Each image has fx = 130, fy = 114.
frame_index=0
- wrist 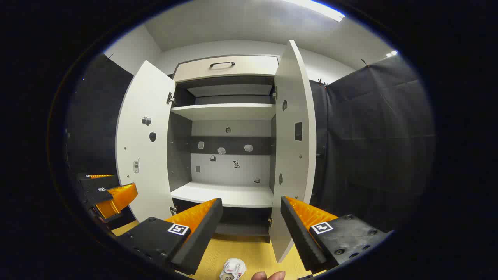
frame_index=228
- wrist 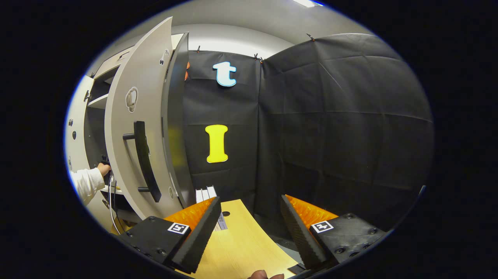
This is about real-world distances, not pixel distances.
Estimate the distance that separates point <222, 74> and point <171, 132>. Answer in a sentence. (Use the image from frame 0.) From point <222, 74> to point <171, 132> it is 37.7 cm.
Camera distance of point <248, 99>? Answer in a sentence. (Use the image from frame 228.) Measured from the camera, point <248, 99> is 108.0 cm away.
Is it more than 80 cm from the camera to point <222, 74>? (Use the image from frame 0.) No
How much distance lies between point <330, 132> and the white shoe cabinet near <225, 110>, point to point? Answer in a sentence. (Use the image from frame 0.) A straight line from point <330, 132> to the white shoe cabinet near <225, 110> would be 107.4 cm long.
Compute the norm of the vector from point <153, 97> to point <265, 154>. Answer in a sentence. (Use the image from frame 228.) The distance of point <153, 97> from point <265, 154> is about 99.4 cm.
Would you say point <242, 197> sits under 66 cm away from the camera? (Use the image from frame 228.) No
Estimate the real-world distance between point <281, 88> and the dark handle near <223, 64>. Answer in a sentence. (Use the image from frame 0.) Between point <281, 88> and the dark handle near <223, 64>, the distance is 31.1 cm.
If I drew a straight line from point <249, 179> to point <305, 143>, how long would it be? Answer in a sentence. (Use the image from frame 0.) distance from point <249, 179> to point <305, 143> is roughly 57.8 cm
